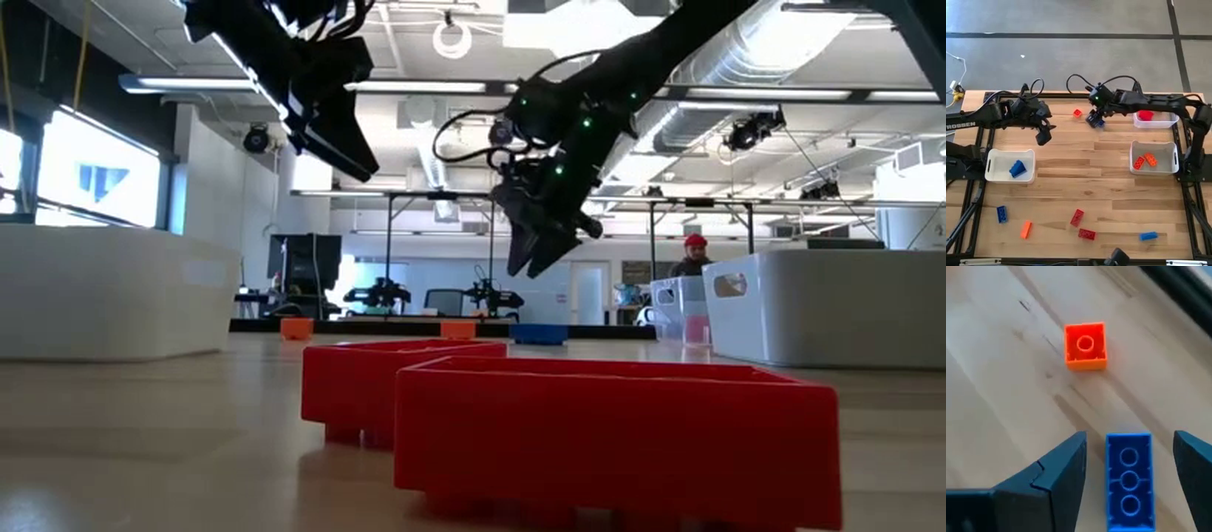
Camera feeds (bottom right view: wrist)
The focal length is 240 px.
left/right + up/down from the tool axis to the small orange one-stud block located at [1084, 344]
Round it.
Left by 0.03 metres / up by 0.03 metres.
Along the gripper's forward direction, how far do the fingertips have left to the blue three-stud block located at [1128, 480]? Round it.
0.04 metres.
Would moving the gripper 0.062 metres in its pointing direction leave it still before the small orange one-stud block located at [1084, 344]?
Yep.
